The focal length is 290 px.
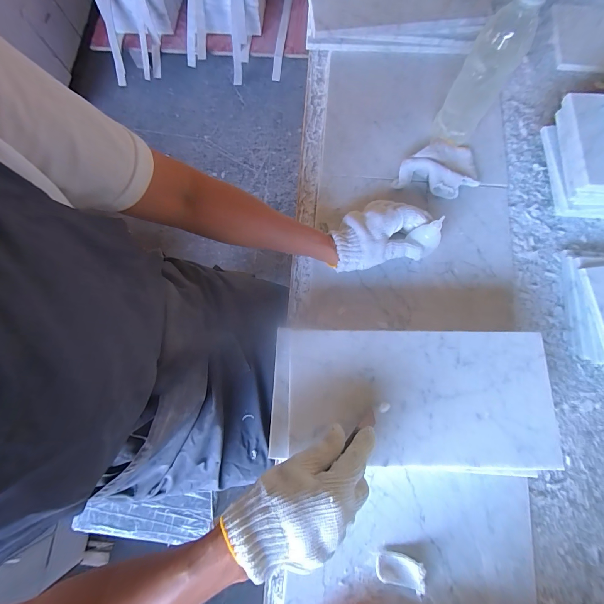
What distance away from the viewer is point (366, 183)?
0.483 m

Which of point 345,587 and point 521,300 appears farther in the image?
point 521,300

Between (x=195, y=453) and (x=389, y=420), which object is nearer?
(x=389, y=420)

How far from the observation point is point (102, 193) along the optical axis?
0.250m

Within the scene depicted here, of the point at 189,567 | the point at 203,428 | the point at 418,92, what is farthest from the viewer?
the point at 418,92

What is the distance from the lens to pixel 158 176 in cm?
29.9

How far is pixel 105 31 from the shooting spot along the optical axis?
1.361 m

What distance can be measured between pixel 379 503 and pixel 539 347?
0.277 metres

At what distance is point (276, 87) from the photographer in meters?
1.574

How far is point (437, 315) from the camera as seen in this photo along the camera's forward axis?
43.1 cm

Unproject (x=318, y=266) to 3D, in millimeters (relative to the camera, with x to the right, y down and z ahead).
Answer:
(27, -56, 459)

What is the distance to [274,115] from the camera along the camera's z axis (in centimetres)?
148.6

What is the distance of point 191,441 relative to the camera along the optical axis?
0.427 metres

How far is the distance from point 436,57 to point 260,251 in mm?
915

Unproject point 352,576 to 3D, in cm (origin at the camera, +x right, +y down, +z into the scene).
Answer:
(6.2, 33.7, 35.7)

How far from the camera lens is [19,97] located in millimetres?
180

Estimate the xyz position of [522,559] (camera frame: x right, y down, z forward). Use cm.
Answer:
(27.3, 31.9, 36.0)

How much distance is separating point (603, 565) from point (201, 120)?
1906mm

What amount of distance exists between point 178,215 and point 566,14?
83.8 centimetres

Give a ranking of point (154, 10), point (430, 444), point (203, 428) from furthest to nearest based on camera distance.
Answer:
point (154, 10), point (203, 428), point (430, 444)

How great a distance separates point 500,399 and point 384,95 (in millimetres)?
526

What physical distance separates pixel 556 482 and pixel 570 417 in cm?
8.9

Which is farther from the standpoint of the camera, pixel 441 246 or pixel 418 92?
pixel 418 92
